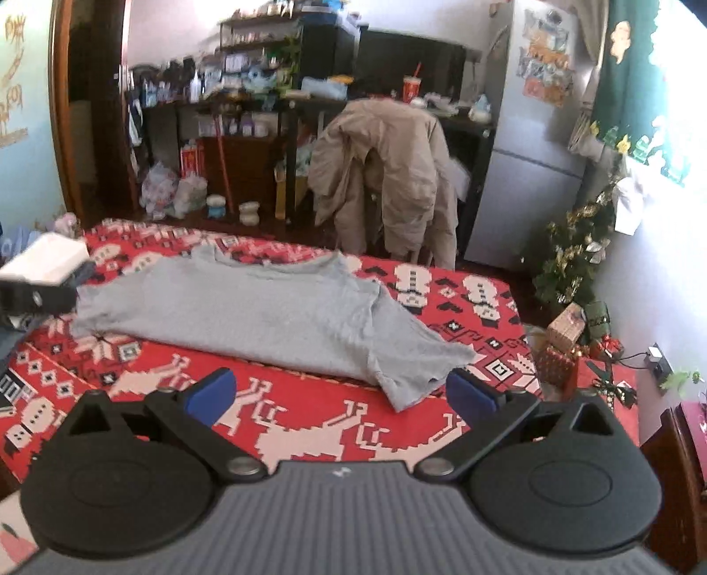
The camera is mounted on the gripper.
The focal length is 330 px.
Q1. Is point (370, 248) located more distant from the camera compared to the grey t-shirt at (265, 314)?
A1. yes

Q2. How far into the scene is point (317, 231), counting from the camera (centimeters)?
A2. Roughly 175.4 centimeters from the viewpoint.

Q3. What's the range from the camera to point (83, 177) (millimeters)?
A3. It's 2286 millimeters away.

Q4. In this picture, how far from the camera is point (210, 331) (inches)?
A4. Depth: 16.3 inches.

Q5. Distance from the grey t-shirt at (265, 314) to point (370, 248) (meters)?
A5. That's roughly 1.041 meters.

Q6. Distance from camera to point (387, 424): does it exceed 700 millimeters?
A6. no

